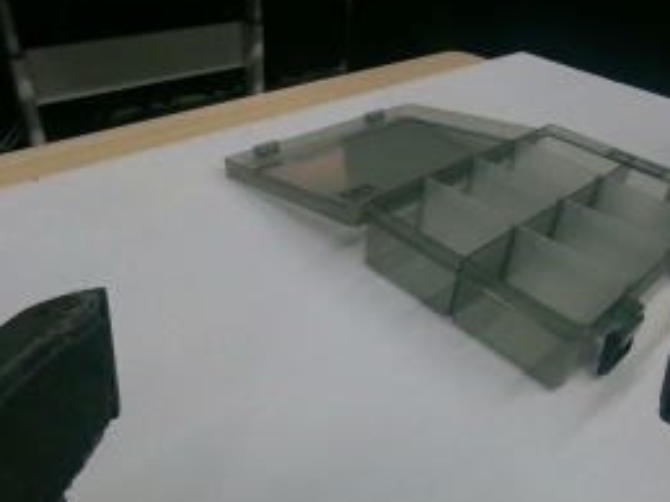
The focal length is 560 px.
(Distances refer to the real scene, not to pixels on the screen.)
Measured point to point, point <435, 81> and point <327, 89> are 11.8cm apart.
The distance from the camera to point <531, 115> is 54.2cm.
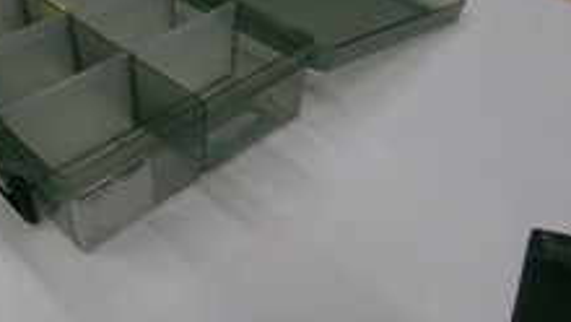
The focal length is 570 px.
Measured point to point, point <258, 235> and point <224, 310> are 3.8cm apart.
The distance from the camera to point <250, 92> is 23.0cm.
